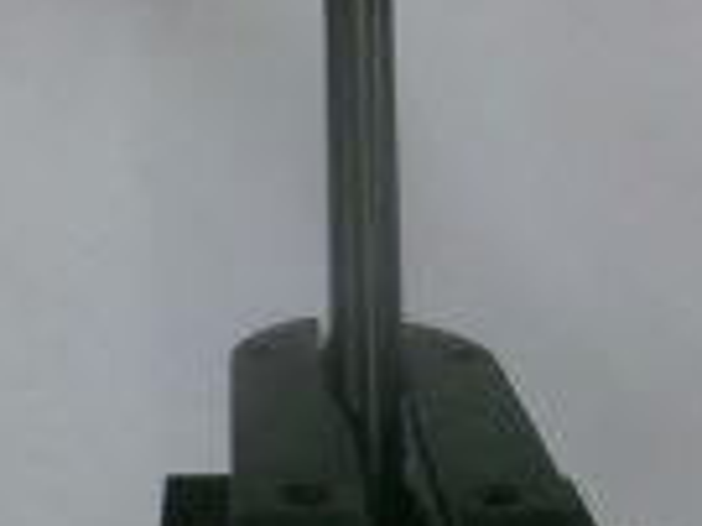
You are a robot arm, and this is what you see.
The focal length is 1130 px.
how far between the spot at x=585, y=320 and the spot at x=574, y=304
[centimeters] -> About 0.3 cm
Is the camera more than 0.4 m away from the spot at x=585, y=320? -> Nope
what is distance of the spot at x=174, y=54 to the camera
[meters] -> About 0.222 m
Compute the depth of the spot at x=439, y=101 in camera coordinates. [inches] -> About 8.2 in
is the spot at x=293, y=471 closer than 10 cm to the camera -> Yep
